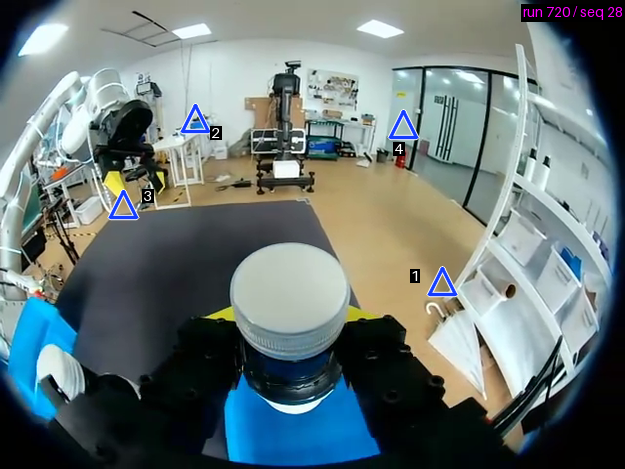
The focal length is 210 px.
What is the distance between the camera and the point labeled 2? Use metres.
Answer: 2.86 m
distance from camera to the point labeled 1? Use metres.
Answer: 1.36 m
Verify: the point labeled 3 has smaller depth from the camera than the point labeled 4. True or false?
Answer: true
